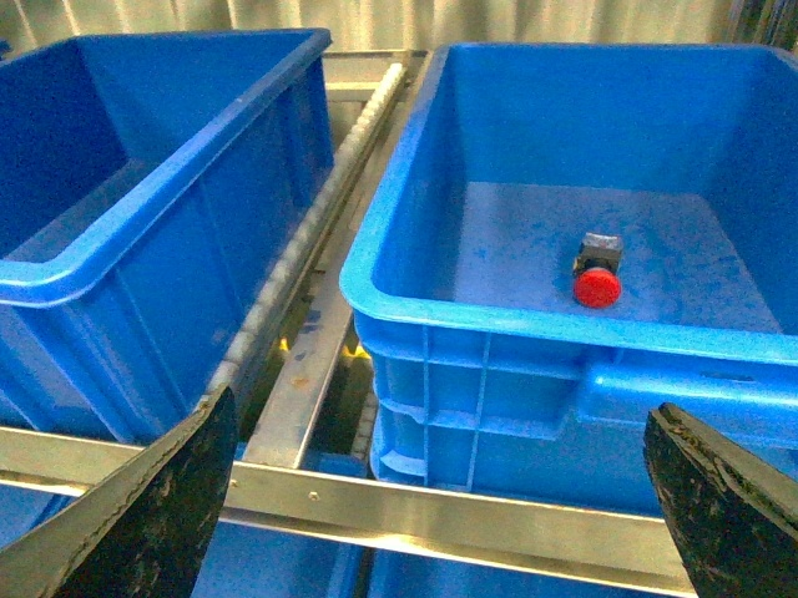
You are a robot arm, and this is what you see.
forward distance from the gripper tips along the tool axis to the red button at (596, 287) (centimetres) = 31.7
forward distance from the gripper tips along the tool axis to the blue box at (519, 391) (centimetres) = 9.9
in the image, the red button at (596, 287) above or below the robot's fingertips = above
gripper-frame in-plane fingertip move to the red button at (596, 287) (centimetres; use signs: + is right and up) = 16.7, -14.0
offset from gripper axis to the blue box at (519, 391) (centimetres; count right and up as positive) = 4.6, -7.7
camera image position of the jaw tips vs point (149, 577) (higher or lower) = higher
